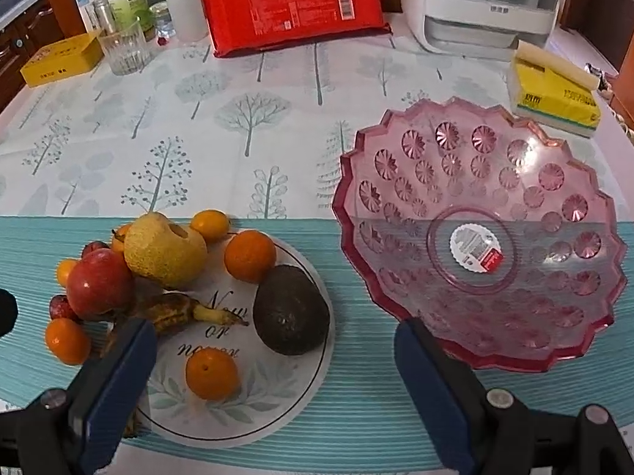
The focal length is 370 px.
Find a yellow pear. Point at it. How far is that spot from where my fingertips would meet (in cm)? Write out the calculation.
Where the fingertips would meet: at (278, 323), depth ≈ 12.9 cm
Yellow pear: at (163, 251), depth ≈ 28.4 cm
Ahead = object depth - fingertip depth = 28.4 - 12.9 = 15.5 cm
Right of the fingertips ≈ -8.9 cm
Down from the fingertips ≈ -1.2 cm
Straight-line distance = sqrt(ahead^2 + right^2 + down^2) = sqrt(15.5^2 + (-8.9)^2 + (-1.2)^2) = 17.9 cm
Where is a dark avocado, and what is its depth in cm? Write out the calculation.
Position in the image: (292, 317)
Edge pixels: (257, 331), (319, 292)
Size in the image = sqrt((319 - 257)^2 + (331 - 292)^2) = 73 px
True size ≈ 5.3 cm
Distance = focal length * true size / size in the image = 370 * 5.3 / 73 = 26.9 cm
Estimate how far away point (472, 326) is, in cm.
24.6
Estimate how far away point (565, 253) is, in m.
0.270
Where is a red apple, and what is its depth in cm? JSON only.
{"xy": [102, 281], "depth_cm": 28.0}
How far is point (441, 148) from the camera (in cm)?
35.0
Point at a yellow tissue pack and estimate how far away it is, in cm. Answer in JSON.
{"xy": [75, 55], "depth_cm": 59.3}
